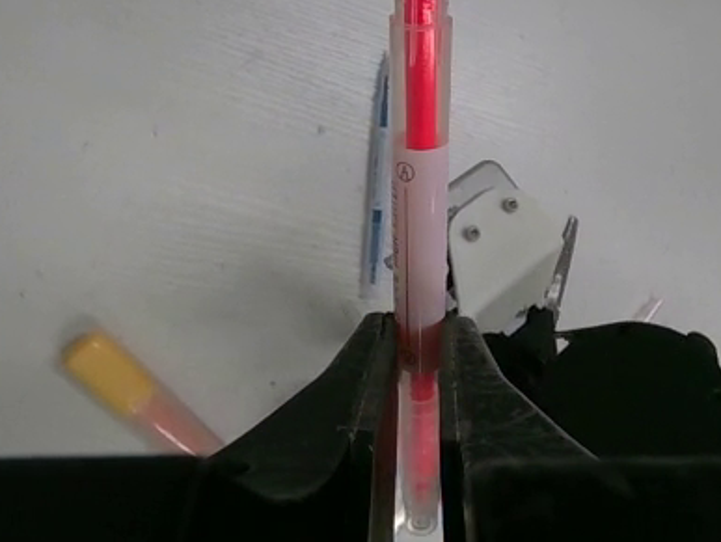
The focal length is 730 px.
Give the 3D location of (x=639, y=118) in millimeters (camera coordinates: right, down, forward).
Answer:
(196, -108, 490)

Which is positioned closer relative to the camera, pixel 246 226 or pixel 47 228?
pixel 47 228

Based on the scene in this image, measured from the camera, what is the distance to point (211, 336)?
16.44 inches

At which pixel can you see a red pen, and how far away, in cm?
(416, 108), 11.7 cm

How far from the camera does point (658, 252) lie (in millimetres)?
511

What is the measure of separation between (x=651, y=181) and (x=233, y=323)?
30.3 cm

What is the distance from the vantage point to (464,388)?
0.327 feet

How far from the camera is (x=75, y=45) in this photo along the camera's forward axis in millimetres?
377

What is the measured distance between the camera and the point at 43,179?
1.251 ft

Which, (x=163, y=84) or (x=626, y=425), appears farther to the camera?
(x=163, y=84)

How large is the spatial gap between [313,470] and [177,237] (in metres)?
0.35

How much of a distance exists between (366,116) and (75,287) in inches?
7.15

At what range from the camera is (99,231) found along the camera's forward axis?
393 mm

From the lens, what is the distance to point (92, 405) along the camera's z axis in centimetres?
40.3

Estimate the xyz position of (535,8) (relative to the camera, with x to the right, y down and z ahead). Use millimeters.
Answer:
(112, -169, 453)

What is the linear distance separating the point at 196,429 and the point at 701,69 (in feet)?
1.38

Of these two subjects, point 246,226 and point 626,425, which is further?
point 246,226

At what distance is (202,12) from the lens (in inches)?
15.48
